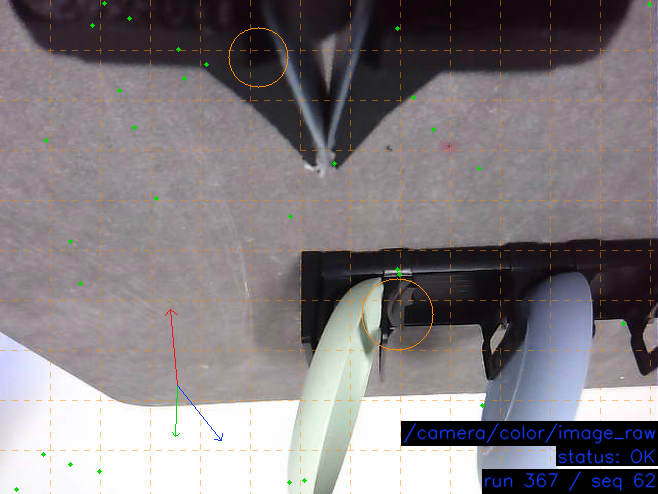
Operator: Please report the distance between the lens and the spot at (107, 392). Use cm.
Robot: Roughly 70.1cm from the viewpoint.
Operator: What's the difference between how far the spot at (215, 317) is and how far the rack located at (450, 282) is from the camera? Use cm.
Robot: 6.8cm more distance.
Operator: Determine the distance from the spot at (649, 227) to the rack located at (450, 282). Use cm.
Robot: My estimate is 15.5cm.
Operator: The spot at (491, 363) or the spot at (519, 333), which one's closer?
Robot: The spot at (519, 333).
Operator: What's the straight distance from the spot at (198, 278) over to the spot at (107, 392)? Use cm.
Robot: It's about 39.9cm.
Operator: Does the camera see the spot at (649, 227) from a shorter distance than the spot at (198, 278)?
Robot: Yes
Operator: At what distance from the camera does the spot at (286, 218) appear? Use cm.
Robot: I'd estimate 34.9cm.
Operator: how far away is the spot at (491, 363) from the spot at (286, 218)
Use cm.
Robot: Roughly 22.4cm in a straight line.
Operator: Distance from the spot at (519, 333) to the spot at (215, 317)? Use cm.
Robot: About 29.5cm apart.
